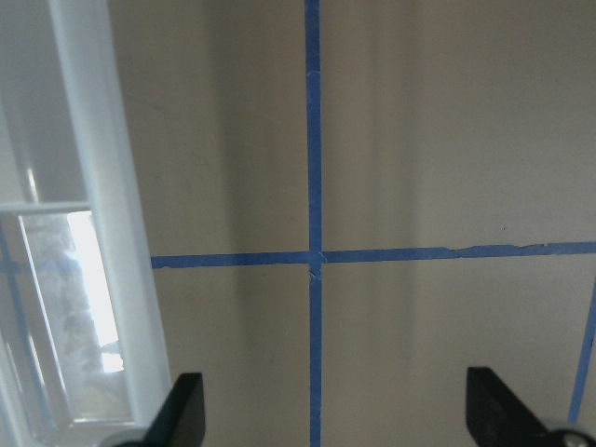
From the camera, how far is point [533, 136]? Roughly 32.2 centimetres.
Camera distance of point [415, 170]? Roughly 32.5 centimetres.
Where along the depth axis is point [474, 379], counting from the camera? Roughly 13.8 centimetres.
